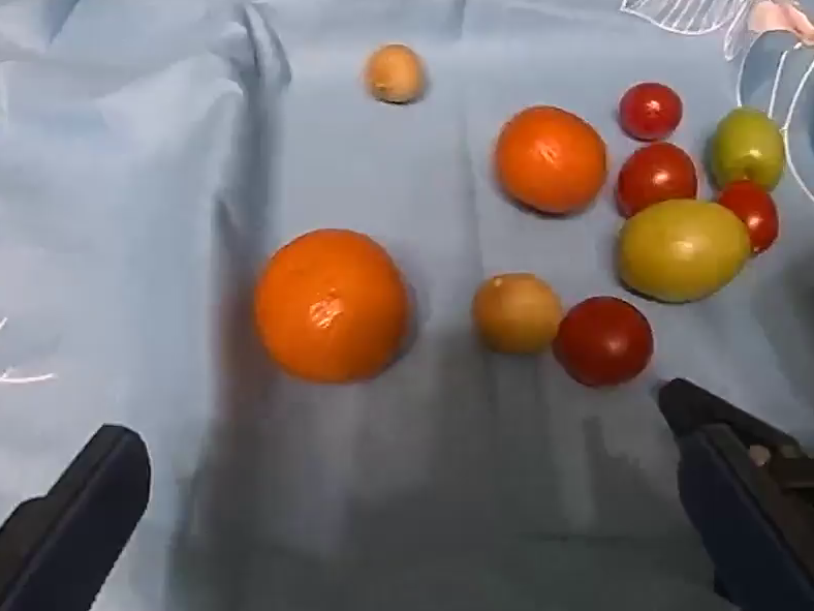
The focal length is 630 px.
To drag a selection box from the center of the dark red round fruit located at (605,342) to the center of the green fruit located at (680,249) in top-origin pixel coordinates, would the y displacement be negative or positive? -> negative
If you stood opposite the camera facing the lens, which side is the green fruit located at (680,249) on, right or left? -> left
